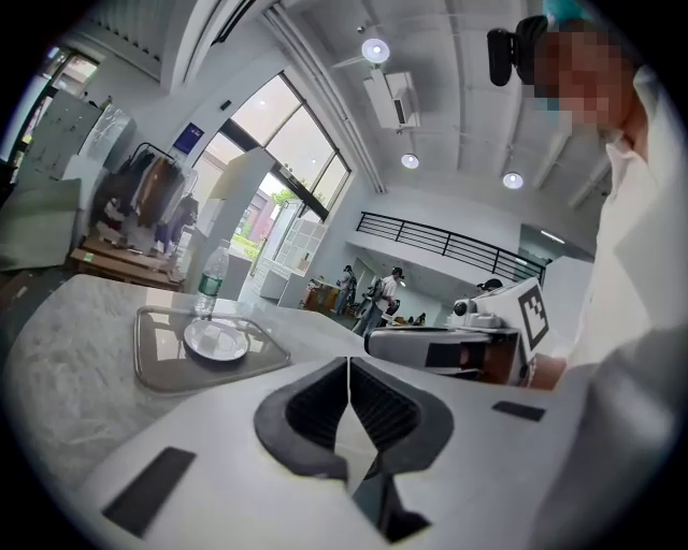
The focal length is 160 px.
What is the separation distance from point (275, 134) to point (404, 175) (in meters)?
4.76

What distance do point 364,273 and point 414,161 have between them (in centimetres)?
486.9

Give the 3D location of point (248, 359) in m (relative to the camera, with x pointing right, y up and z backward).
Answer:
(-0.234, -0.204, -0.330)

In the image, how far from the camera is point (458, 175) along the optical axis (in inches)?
178.29

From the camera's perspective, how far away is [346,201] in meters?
4.93

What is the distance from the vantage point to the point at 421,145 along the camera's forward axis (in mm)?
4110

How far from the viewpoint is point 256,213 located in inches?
141.95

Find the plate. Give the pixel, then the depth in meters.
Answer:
[214,339], 0.317 meters

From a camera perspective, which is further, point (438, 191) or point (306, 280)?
point (438, 191)

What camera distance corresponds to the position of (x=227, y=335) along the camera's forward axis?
35.7 cm

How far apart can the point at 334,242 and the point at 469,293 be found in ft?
15.86

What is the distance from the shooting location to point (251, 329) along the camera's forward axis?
18.28 inches

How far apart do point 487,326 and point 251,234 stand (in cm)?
451.8

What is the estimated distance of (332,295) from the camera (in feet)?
18.33

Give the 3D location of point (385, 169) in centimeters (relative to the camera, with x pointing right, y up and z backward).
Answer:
(159.6, 429.0, -578.0)

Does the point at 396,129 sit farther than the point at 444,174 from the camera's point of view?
No

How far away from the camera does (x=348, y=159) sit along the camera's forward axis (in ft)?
14.63
